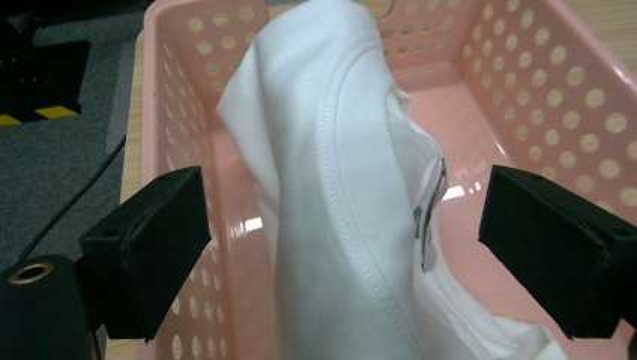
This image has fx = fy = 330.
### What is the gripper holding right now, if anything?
Nothing; its jaws are open.

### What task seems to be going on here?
Handling laundry in a basket.

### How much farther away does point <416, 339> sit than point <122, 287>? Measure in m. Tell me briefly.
Along the optical axis, point <416, 339> is offset behind point <122, 287> by 0.026 m.

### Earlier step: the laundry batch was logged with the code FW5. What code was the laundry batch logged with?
The laundry batch was logged with the code FW5.

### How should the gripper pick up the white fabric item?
Pinch a raised fold of the fabric and lift it slowly so it doesn't snag on the basket.

